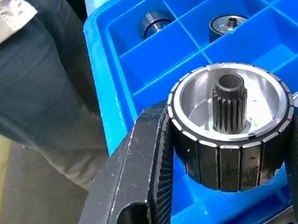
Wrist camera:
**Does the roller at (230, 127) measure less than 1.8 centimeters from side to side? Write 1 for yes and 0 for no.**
0

